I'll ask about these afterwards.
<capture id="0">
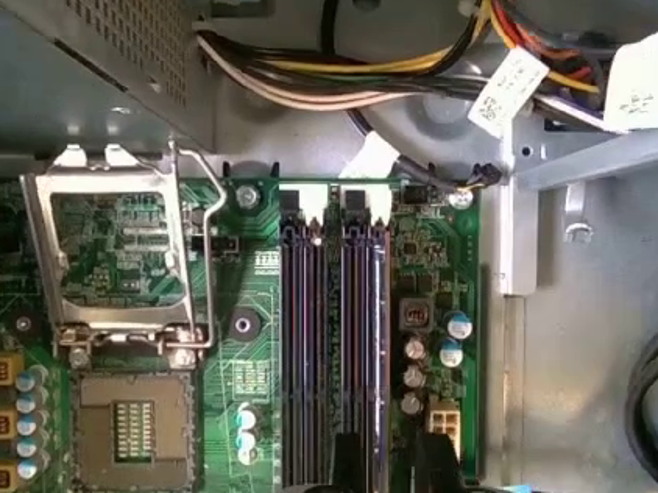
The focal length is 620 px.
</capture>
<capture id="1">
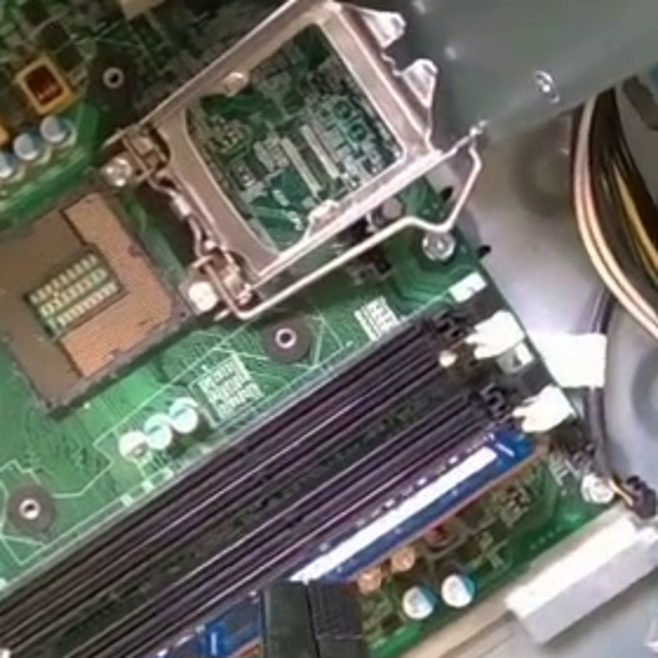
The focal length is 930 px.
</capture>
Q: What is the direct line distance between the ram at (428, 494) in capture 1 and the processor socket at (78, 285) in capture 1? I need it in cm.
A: 9.5 centimetres
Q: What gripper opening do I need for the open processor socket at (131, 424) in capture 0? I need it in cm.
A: 3.9 centimetres
